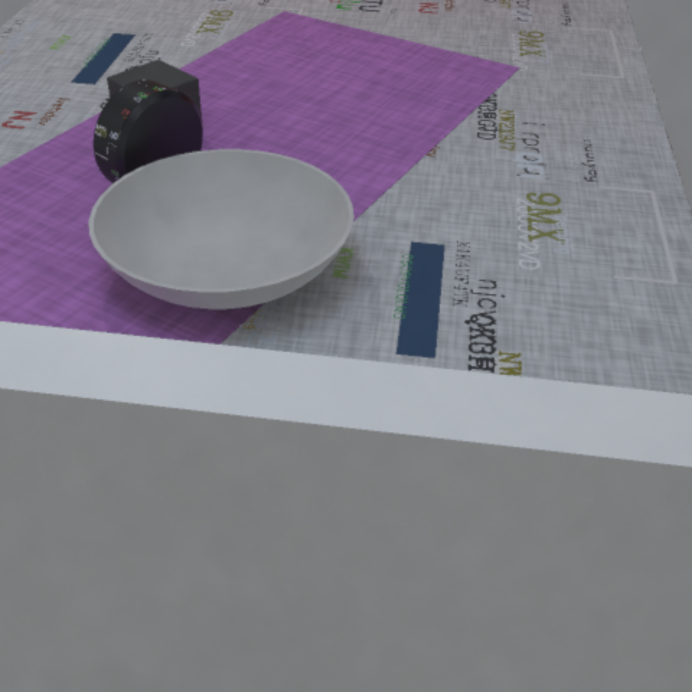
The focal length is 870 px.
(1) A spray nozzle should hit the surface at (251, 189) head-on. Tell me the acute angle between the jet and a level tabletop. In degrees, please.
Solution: roughly 43°
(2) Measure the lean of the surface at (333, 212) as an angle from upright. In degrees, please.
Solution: roughly 32°
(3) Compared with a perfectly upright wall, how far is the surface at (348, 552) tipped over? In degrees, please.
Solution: roughly 0°
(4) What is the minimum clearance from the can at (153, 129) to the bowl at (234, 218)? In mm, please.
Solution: roughly 13 millimetres
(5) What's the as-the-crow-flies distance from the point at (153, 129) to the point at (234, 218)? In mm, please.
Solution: roughly 88 millimetres
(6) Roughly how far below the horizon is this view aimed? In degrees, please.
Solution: roughly 41°
